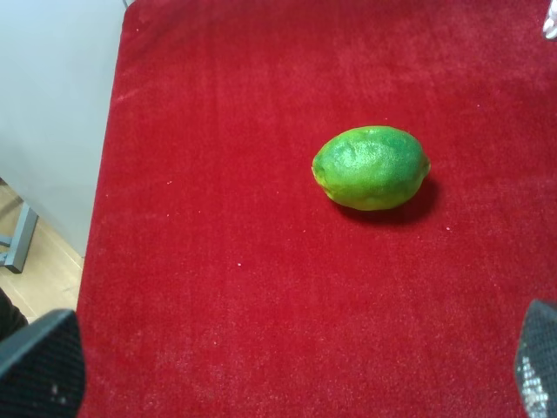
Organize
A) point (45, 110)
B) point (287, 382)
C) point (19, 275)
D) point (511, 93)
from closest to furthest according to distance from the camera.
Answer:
point (287, 382), point (511, 93), point (45, 110), point (19, 275)

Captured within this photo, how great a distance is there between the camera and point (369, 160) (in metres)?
0.381

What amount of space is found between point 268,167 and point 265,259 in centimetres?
9.5

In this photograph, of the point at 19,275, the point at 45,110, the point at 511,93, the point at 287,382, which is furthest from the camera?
the point at 19,275

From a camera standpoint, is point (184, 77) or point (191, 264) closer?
point (191, 264)

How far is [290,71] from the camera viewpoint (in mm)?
546

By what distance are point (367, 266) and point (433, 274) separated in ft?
0.158

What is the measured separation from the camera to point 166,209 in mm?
458

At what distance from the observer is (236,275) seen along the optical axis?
41.2 centimetres

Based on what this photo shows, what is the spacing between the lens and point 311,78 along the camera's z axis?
1.760 feet

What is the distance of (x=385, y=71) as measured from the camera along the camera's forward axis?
0.529 m

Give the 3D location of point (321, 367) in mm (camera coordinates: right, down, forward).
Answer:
(30, 110, 362)

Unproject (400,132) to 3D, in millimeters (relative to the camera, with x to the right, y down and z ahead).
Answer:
(91, -54, 394)

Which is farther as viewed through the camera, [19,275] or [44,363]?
[19,275]

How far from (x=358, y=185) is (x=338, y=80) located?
18.1 cm

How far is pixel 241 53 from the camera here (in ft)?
1.874

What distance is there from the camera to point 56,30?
0.639m

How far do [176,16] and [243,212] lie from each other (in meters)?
0.301

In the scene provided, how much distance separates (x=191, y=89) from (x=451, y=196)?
28.1 cm

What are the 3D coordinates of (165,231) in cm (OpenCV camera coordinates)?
(-9.4, 2.2, 44.5)

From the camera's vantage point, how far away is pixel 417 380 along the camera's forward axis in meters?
0.350

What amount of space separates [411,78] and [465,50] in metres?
0.067

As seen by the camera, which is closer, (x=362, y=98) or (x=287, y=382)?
(x=287, y=382)
